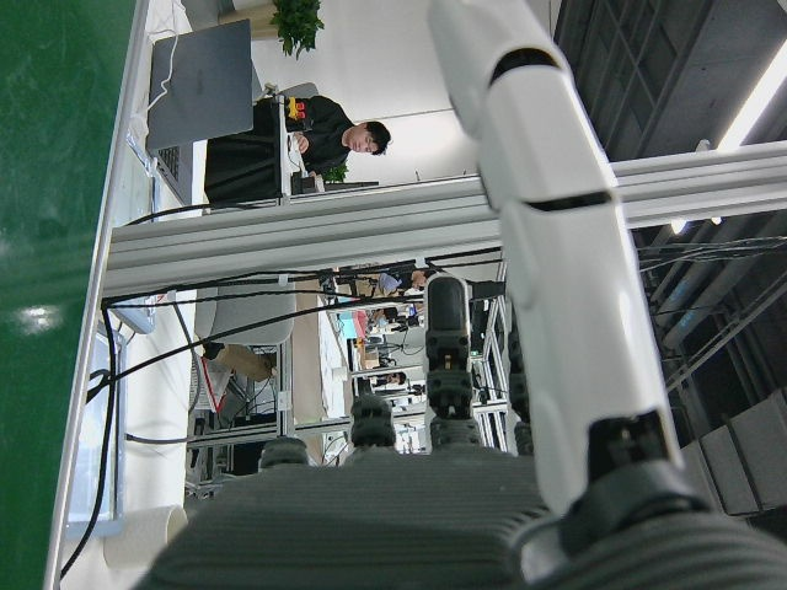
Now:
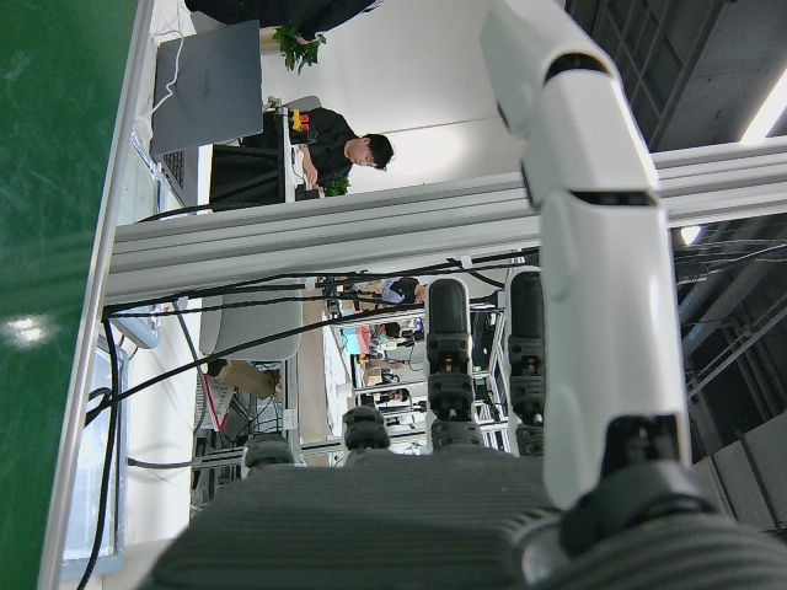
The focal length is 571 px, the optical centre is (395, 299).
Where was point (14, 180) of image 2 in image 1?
[30, 207]
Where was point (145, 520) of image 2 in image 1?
[143, 490]
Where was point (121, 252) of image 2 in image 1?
[119, 251]
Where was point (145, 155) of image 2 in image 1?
[141, 152]
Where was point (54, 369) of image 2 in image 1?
[63, 353]
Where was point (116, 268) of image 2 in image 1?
[114, 265]
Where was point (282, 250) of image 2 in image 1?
[257, 250]
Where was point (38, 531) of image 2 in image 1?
[53, 476]
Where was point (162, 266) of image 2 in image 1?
[153, 263]
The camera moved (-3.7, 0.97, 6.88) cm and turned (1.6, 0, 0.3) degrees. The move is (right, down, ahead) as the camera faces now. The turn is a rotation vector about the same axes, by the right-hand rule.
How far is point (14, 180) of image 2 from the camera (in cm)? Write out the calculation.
In image 1: (30, 207)
Lens distortion: small
With the camera's turn undone = (30, 207) rotated by (-1.6, 0, -0.3) degrees = (31, 225)
Parallax in y = 225 - 180 = 45 px
Pixels from centre = 225 - 299 = -74 px
Depth = (focal length * move down - pixels from centre * move ahead) / parallax = (571 * 0.97 - (-74) * 6.88) / 45 = (553.87 - (-509.12)) / 45 = 1062.99 / 45 = 23.6 cm
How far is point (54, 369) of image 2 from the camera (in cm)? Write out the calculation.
In image 1: (63, 353)
Lens distortion: small
With the camera's turn undone = (63, 353) rotated by (-1.6, 0, -0.3) degrees = (62, 371)
Parallax in x = 62 - 54 = 8 px, too small to triangulate
Depth by eye ~ 24.5 cm
